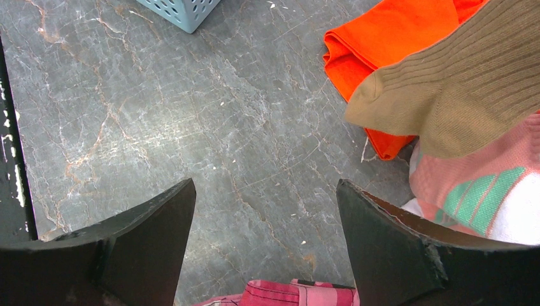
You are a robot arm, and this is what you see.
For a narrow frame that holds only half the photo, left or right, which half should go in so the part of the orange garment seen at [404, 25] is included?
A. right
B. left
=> A
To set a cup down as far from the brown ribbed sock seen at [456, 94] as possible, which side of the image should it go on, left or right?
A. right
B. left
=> B
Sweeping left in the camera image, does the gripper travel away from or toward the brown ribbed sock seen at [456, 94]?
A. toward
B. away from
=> B
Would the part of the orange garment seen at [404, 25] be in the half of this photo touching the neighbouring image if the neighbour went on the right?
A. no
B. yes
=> B
